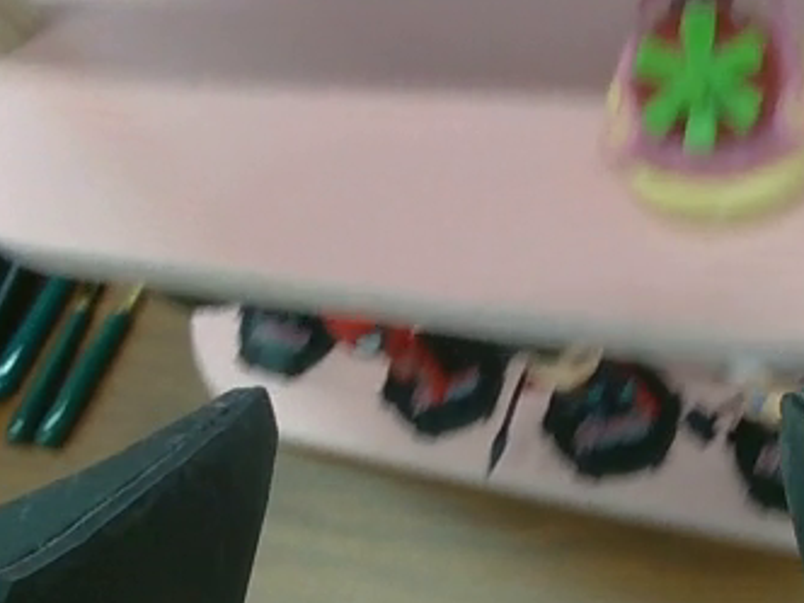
Q1. From the wrist camera, does the green flower show up left or right of the gripper?
A1. Right, as far as I can tell.

Q2. What distance along the pointing axis separates the jaws from the green flower?
A2. Approx. 3.1 inches.

